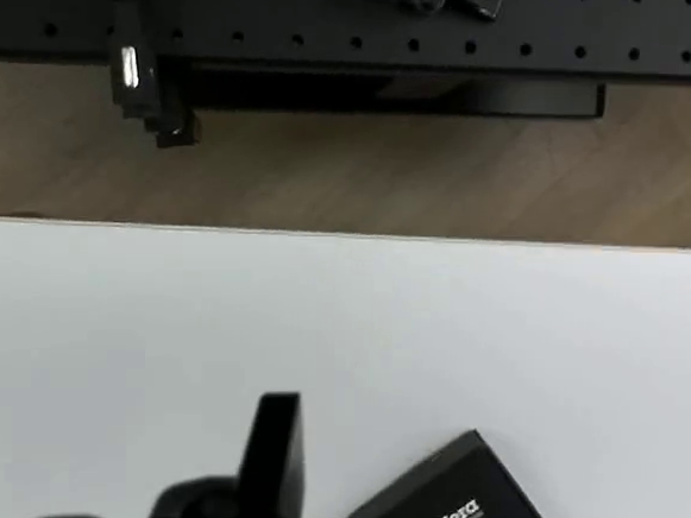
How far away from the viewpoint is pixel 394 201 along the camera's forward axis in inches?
51.35

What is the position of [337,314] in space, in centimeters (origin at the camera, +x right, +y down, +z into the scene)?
(-0.5, 3.3, 51.6)

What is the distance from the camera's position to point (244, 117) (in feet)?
4.160

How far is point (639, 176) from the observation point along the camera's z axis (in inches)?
53.01

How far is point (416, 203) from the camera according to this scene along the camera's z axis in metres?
1.309

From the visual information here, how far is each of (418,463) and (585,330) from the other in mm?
132

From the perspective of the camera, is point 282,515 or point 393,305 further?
point 393,305

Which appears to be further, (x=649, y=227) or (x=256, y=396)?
(x=649, y=227)

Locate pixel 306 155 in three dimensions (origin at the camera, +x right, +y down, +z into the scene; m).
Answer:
(-0.056, -0.150, 1.284)

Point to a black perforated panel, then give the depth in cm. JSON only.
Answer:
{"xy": [326, 1], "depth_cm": 46.4}

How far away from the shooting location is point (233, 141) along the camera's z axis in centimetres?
127.1

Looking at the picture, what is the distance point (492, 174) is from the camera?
51.93 inches

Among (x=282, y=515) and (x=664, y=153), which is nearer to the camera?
(x=282, y=515)

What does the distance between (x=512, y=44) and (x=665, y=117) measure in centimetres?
96.6

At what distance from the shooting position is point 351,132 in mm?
1290

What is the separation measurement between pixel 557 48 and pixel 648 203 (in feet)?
3.117

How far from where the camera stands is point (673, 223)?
1.360m

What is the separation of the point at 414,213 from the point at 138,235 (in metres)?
0.839
